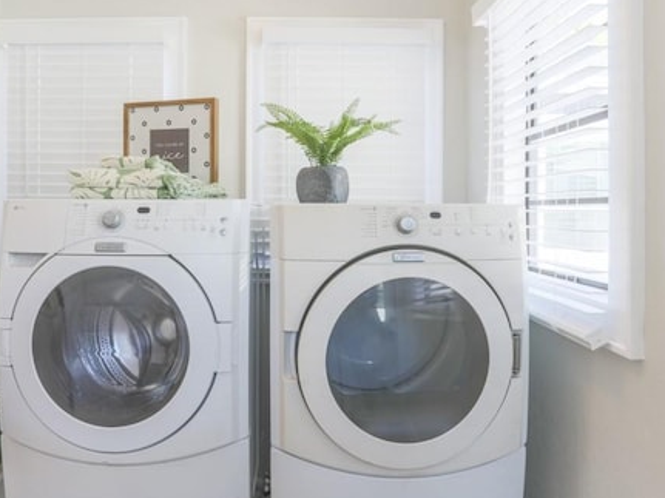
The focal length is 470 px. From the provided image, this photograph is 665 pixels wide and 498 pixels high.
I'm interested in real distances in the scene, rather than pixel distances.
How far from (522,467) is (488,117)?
1.21 m

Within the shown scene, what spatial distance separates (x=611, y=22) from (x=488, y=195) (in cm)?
85

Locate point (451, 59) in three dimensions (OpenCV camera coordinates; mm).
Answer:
(521, -842, 2084)

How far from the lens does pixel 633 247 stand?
106 cm

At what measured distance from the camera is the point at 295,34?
1.97 meters

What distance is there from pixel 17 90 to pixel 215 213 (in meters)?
1.37

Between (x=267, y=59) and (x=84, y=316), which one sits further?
(x=267, y=59)

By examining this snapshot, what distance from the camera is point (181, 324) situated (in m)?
1.25

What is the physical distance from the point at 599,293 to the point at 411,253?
18.7 inches

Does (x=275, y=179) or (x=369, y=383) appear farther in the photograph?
(x=275, y=179)

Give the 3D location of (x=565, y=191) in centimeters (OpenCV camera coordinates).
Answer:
(65, -16, 136)

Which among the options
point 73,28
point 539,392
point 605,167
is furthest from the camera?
point 73,28

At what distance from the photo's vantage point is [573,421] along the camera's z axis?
4.44 feet

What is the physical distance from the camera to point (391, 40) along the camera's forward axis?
2015 millimetres

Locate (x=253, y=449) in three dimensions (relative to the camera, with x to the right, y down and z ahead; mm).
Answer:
(-294, 734, 1770)

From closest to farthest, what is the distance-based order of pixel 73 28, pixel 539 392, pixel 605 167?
pixel 605 167, pixel 539 392, pixel 73 28

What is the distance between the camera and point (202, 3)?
1.97 m

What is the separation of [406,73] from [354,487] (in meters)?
1.61

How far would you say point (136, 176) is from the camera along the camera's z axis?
1.38 meters

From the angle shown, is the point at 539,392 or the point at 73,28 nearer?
the point at 539,392

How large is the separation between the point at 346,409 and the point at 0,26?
81.6 inches

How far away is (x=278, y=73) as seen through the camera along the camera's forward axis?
6.59 feet

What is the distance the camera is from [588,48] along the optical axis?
47.0 inches
